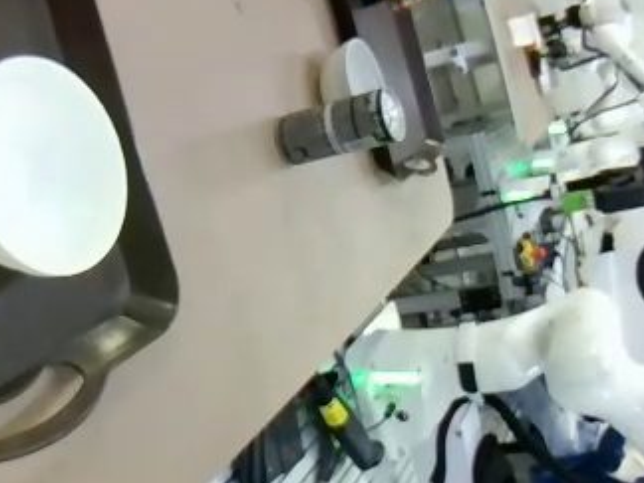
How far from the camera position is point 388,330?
45.54 inches

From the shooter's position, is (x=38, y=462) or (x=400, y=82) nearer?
(x=38, y=462)

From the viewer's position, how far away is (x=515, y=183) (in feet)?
8.92

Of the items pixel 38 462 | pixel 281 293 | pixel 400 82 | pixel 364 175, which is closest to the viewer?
pixel 38 462

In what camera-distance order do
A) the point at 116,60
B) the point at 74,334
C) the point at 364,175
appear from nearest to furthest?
the point at 74,334
the point at 116,60
the point at 364,175

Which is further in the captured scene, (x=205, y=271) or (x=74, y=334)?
(x=205, y=271)

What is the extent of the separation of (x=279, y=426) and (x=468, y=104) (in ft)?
8.03

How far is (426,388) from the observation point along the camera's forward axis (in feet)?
3.60

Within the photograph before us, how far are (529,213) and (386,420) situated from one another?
1710mm

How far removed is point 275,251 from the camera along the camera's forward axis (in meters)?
0.65

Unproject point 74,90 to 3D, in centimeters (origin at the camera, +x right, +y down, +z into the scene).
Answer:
(-13.0, -8.1, 36.2)

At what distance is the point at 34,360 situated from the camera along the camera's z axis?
1.233 feet

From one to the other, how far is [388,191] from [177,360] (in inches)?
20.79

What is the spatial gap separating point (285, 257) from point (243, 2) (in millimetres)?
251

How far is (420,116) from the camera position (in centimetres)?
114.7

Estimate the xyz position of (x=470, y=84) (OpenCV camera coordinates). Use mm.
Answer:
(640, -674, 3011)

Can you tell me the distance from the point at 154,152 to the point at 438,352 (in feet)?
2.30

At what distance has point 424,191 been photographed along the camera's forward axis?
3.672ft

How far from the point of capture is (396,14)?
1.12 metres

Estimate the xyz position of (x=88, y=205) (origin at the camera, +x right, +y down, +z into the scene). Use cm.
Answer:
(-12.0, -1.9, 36.0)

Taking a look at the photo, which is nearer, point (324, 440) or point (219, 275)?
point (219, 275)

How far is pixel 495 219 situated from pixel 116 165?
8.068ft

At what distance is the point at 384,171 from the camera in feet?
3.11
